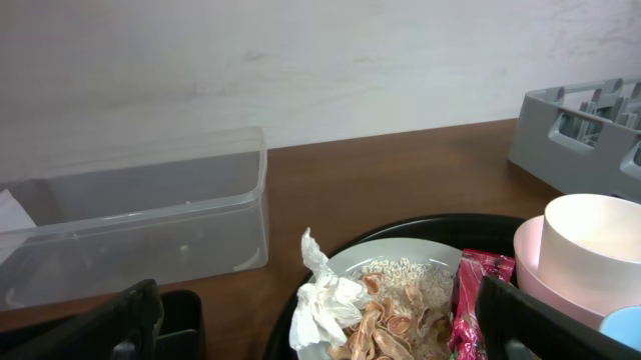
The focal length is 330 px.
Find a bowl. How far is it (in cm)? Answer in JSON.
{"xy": [593, 225], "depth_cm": 25.6}
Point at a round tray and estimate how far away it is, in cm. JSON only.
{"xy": [482, 231], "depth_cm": 35.6}
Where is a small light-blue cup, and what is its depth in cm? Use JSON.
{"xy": [619, 326], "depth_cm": 17.1}
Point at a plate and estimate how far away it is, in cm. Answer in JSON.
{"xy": [424, 251], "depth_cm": 32.6}
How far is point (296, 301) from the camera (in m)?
0.280
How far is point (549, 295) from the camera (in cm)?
23.5
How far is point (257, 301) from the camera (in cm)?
31.1
